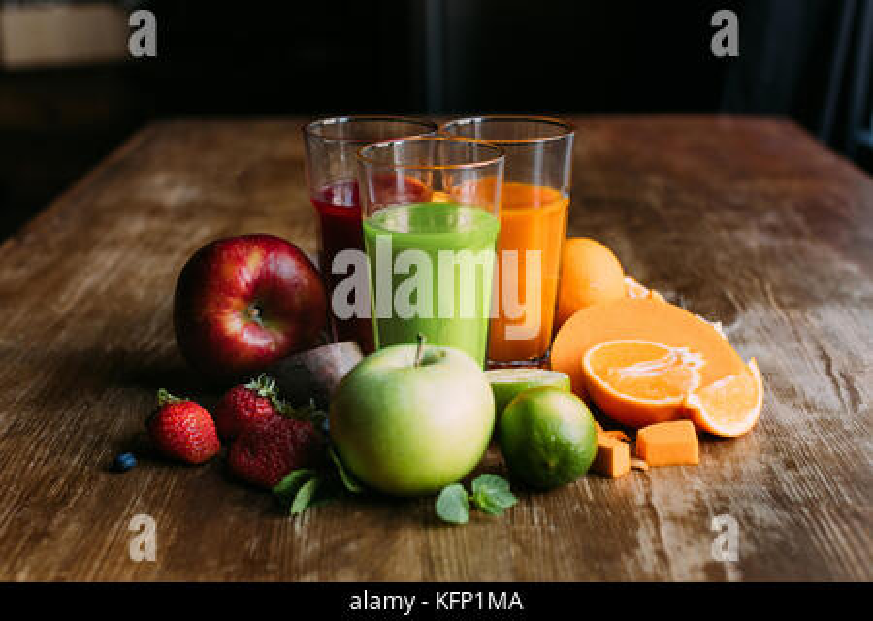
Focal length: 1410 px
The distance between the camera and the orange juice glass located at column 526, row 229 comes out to 79.3 centimetres.
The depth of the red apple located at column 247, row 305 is 80.0 centimetres.
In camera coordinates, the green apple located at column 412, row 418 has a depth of 66.6 centimetres.
